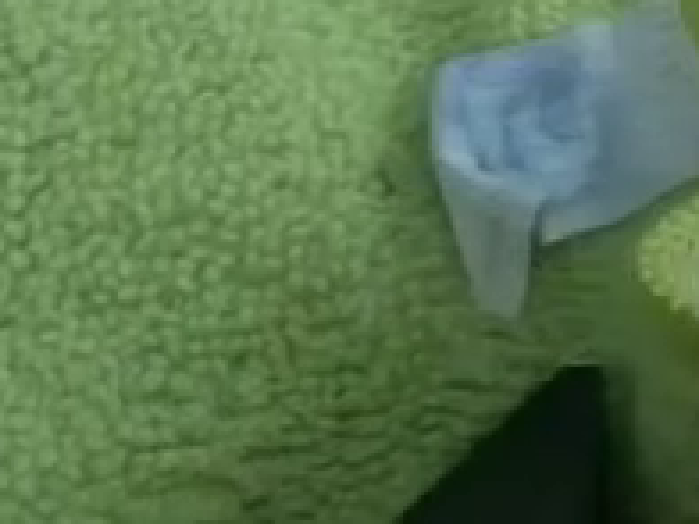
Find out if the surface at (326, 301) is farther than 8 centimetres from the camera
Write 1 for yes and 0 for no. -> 1
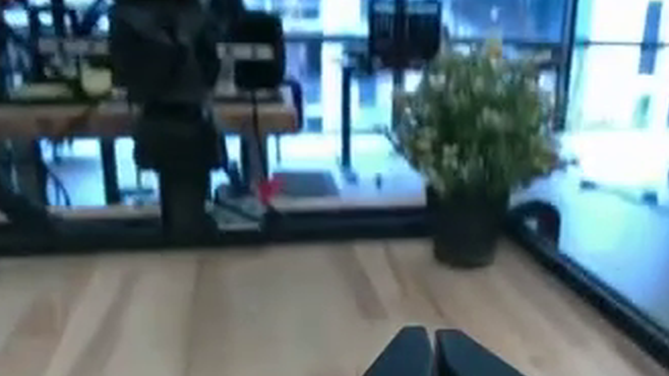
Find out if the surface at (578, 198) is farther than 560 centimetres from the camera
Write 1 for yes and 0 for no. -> 0
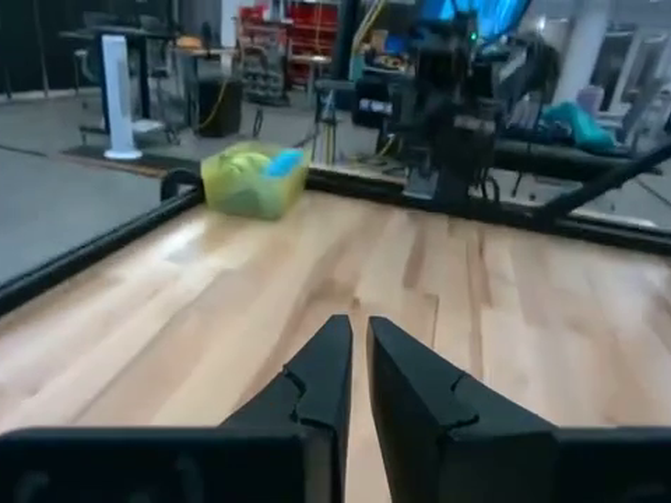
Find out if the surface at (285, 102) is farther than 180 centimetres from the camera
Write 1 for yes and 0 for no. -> 1
